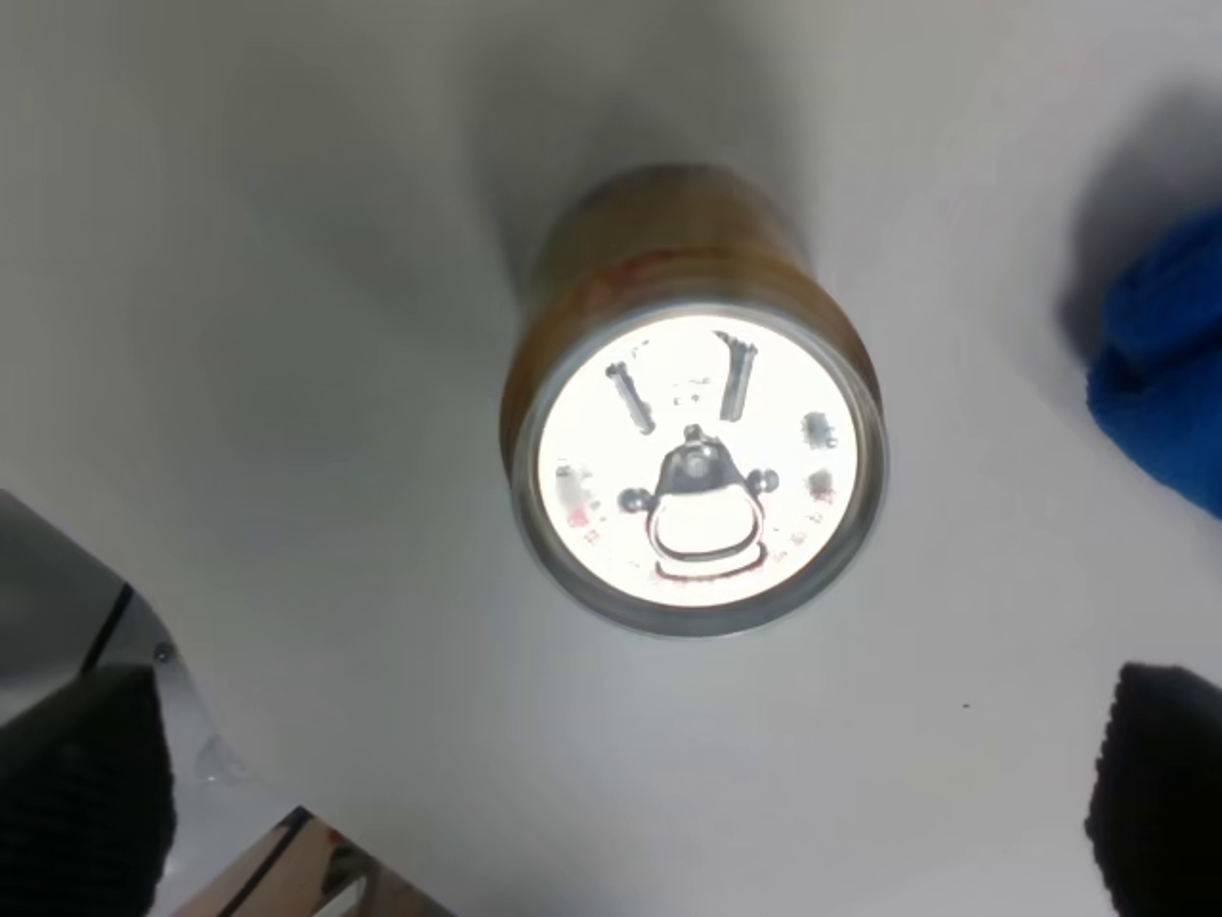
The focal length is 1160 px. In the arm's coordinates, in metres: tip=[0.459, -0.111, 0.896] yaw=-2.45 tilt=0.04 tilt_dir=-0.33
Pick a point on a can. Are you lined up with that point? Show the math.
Can: at (692, 476)
Going straight down, the gripper lands at: (627, 495)
Offset right in the picture ≈ 0.010 m
Offset up in the picture ≈ 0.003 m
Picture right, in the arm's axes = (cos(yaw), sin(yaw)) = (cos(-2.45), sin(-2.45)) = (-0.770, -0.638)
Picture up, in the arm's axes = (-sin(yaw), cos(yaw)) = (0.638, -0.770)
Move = offset right × picture right + offset up × picture up = 0.010 × (-0.770, -0.638) + 0.003 × (0.638, -0.770) = (-0.006, -0.009) m
New position = tip + move = (0.459, -0.111) + (-0.006, -0.009) = (0.453, -0.120) m
Distance to move = √((-0.006)² + (-0.009)²) = 0.011 m
Lined up (within 0.02 m)? 0.011 < 0.02, so yes
